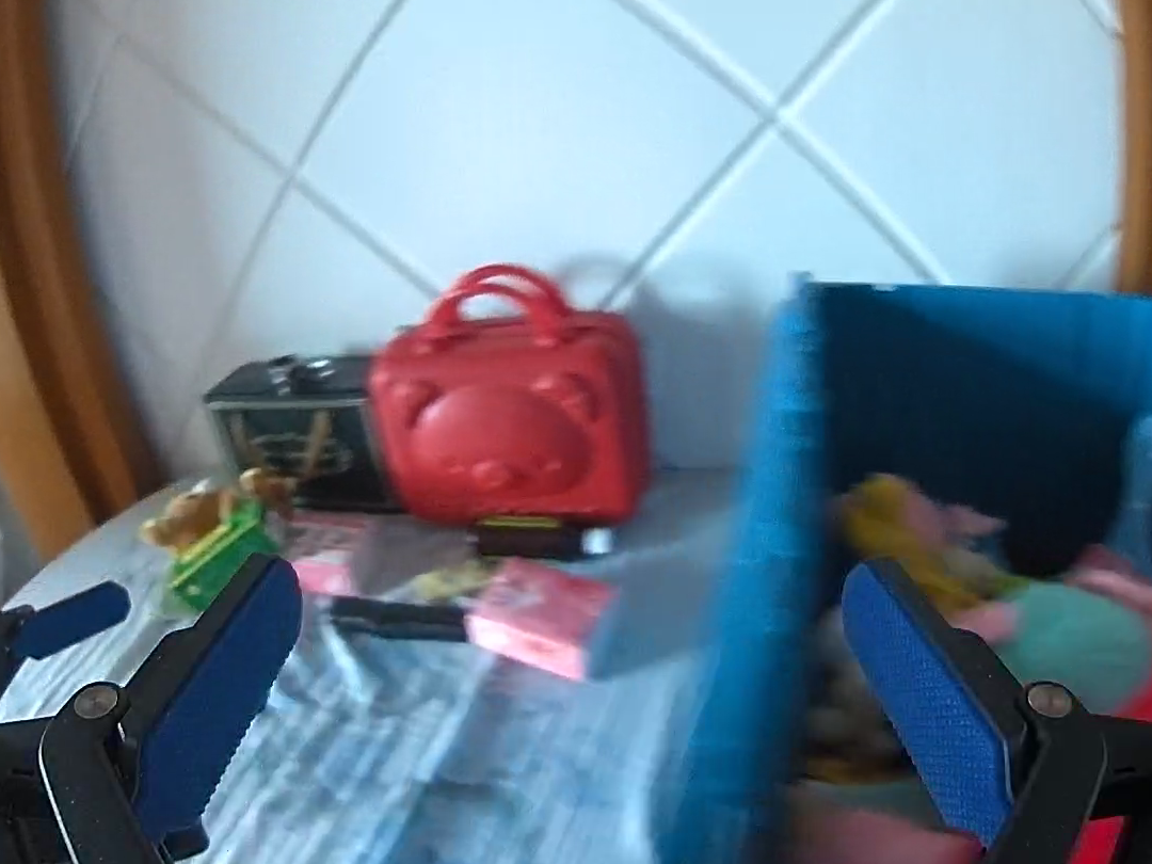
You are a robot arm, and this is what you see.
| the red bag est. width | 295 mm |
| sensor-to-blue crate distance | 516 mm |
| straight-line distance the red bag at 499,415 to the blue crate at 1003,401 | 496 mm |
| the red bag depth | 664 mm |
